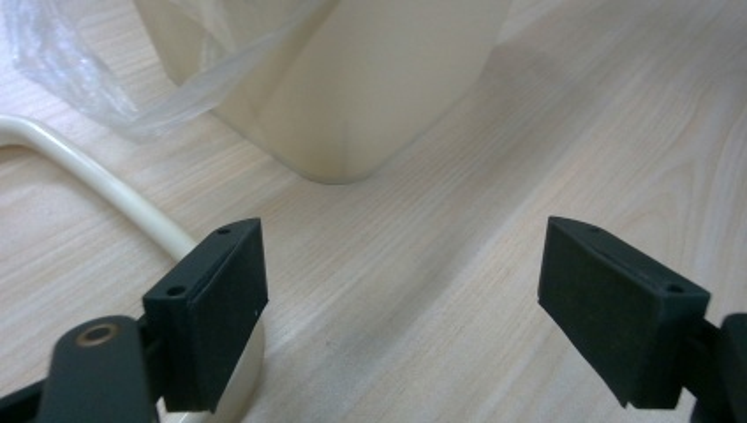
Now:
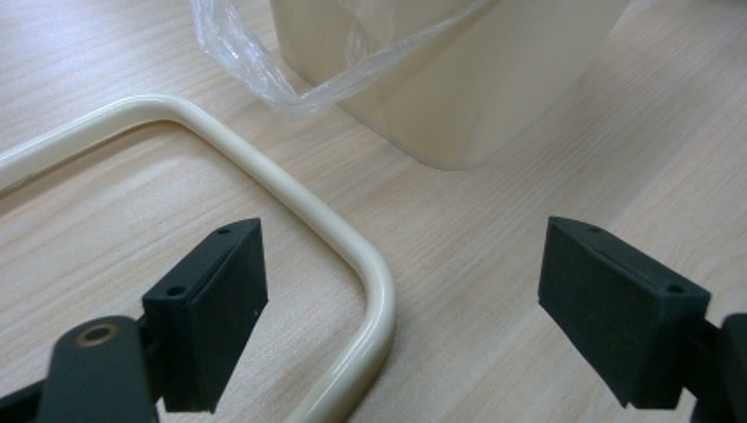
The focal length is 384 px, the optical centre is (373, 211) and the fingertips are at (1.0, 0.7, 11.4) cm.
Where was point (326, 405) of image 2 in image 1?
out of view
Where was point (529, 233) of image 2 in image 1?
[413, 247]
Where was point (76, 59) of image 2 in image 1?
out of view
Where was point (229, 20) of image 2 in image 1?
[58, 33]
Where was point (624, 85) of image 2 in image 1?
[518, 89]
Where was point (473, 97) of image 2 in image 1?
[335, 109]
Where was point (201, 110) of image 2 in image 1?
[54, 132]
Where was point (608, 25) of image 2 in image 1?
[495, 27]
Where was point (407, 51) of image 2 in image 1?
[249, 62]
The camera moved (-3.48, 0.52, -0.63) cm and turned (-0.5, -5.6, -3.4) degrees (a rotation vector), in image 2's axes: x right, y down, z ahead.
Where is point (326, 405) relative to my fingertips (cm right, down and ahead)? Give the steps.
In image 1: out of view, so can't triangulate
Estimated depth: about 11.3 cm
Right of the camera = (x - centre x) * depth / focal length = (326 - 373) * 11.3 / 384 = -1.4 cm
Down from the camera = (y - centre y) * depth / focal length = (405 - 211) * 11.3 / 384 = 5.7 cm
Offset = (right, down, depth) - fingertips = (-1.4, 5.7, 11.3) - (1.0, 0.7, 11.4) = (-2.4, 5.0, -0.1) cm
Is that point where the fingertips would close? no
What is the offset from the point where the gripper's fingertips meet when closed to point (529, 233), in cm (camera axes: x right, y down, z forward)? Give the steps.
In image 1: (413, 247)
Lens distortion: small
With the camera's turn undone = (413, 247) rotated by (0.5, 5.6, 3.4) degrees = (449, 248)
Shift in x = 449 - 529 = -80 px
Pixels from centre = 449 - 373 = 76 px
Depth = (focal length * move right - pixels from centre * move ahead) / shift = (384 * (-3.48) - 76 * (-0.63)) / (-80) = (-1336.32 - (-47.88)) / (-80) = -1288.44 / (-80) = 16.1 cm
Right of the camera = (x - centre x) * depth / focal length = (529 - 373) * 16.1 / 384 = 6.5 cm
Down from the camera = (y - centre y) * depth / focal length = (233 - 211) * 16.1 / 384 = 0.9 cm
Offset = (right, down, depth) - fingertips = (6.5, 0.9, 16.1) - (1.0, 0.7, 11.4) = (5.5, 0.2, 4.7) cm
Is that point where the fingertips would close? no
